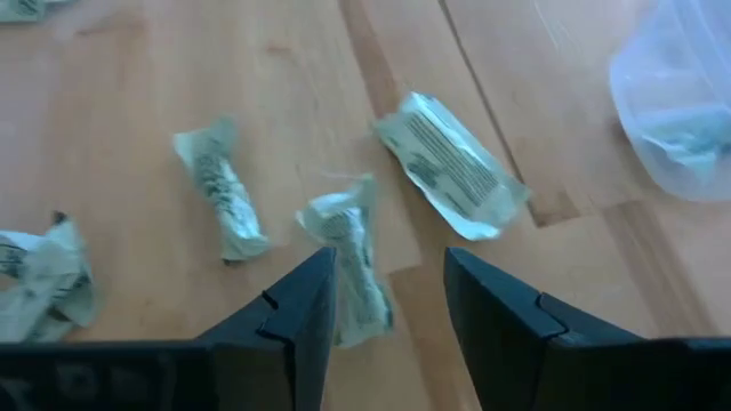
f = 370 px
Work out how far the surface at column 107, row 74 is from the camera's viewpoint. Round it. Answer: Approx. 6 inches.
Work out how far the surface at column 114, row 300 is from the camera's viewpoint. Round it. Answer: Approx. 5 inches.
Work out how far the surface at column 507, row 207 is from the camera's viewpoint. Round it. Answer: Approx. 5 inches.
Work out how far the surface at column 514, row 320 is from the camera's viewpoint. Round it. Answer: Approx. 3 inches.
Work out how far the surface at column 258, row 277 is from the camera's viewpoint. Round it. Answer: Approx. 5 inches.
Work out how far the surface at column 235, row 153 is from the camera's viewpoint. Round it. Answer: Approx. 6 inches.
